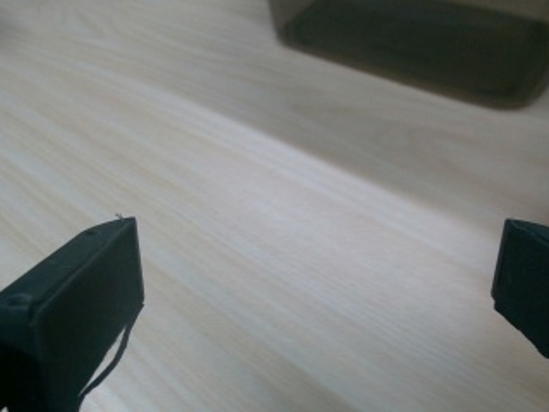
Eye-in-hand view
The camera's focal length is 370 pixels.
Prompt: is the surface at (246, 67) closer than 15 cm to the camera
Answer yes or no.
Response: no

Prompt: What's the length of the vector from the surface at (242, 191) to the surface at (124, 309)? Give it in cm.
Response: around 13.5 cm

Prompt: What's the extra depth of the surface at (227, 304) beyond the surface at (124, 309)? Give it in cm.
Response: around 9.2 cm

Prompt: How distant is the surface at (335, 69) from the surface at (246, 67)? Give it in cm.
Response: around 6.6 cm

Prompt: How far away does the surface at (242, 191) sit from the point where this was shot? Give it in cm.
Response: around 20.8 cm

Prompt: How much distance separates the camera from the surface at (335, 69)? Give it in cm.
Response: around 26.9 cm

